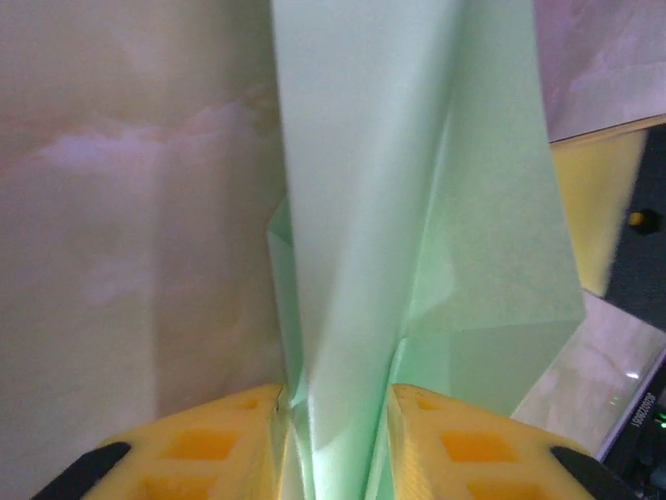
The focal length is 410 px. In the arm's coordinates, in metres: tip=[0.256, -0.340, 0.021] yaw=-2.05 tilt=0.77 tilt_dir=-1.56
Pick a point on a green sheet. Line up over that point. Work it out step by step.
Green sheet: pixel (424, 266)
Going straight down, the gripper lands at: (320, 367)
Error right in the image: about 0.035 m
Error up in the image: about 0.021 m
Image right, in the arm's axes = (cos(yaw), sin(yaw)) = (cos(-2.05), sin(-2.05)) = (-0.461, -0.887)
Image up, in the arm's axes = (-sin(yaw), cos(yaw)) = (0.887, -0.461)
Move = error right * image right + error up * image up = 0.035 * (-0.461, -0.887) + 0.021 * (0.887, -0.461) = (0.002, -0.041) m
New position = tip + move = (0.256, -0.340) + (0.002, -0.041) = (0.258, -0.381) m
Distance to move = sqrt(0.002^2 + (-0.041)^2) = 0.041 m
Lined up before moving (within 0.02 m)? 0.041 >= 0.02, so no
